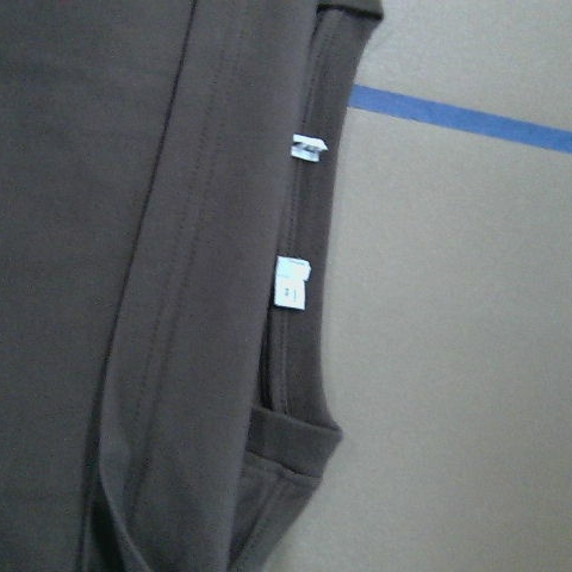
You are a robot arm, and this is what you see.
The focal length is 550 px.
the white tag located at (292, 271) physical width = 1 centimetre.
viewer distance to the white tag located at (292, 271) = 21 centimetres.
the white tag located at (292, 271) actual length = 2 centimetres.
